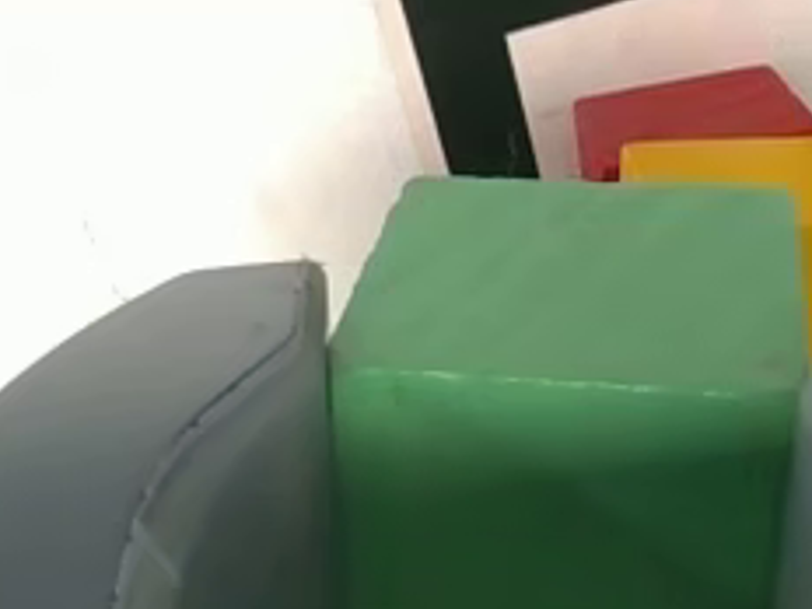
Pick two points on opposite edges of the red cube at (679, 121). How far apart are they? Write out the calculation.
True size ≈ 4.3 cm
Endpoints: (576, 140), (800, 100)
Apparent size = √((800 − 576)² + (140 − 100)²) = 228 px
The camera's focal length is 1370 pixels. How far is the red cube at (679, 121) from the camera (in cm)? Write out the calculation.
Depth = focal length × true size ÷ apparent size = 1370 × 4.3 ÷ 228 = 25.8 cm
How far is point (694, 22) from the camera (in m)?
0.270
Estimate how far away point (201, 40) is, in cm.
27.5
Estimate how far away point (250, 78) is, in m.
0.279
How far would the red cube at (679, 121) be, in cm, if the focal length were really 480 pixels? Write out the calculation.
Depth = focal length × true size ÷ apparent size = 480 × 4.3 ÷ 228 = 9.1 cm
